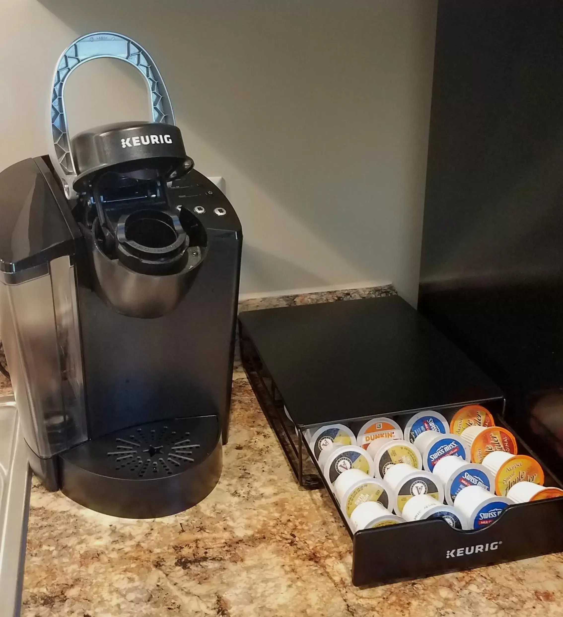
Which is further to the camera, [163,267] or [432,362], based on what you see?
[432,362]

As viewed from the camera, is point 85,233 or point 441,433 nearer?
point 85,233

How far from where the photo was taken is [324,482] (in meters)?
0.66

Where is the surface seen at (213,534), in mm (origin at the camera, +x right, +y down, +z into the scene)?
(-69, 229, 643)

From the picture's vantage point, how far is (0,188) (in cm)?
67

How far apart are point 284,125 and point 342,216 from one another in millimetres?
168

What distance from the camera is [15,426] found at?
816 mm

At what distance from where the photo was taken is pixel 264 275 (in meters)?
1.00

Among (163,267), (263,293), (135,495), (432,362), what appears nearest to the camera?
(163,267)

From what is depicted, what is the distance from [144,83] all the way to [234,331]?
38 centimetres

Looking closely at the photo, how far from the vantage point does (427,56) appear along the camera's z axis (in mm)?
933

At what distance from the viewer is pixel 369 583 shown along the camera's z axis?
0.57 metres

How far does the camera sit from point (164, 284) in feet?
1.83

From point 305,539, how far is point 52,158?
0.46 meters

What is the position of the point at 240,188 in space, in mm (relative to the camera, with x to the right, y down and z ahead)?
(-61, -178, 938)

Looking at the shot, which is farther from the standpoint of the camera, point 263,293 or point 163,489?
point 263,293

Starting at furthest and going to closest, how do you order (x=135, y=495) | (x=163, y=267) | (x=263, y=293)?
(x=263, y=293)
(x=135, y=495)
(x=163, y=267)

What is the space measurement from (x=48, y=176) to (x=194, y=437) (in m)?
0.32

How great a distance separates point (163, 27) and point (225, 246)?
14.8 inches

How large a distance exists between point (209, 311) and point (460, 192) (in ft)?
1.30

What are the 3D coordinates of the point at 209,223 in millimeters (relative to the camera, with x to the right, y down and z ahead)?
(-72, -85, 635)

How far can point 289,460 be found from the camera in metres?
0.75

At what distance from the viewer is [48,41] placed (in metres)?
0.81
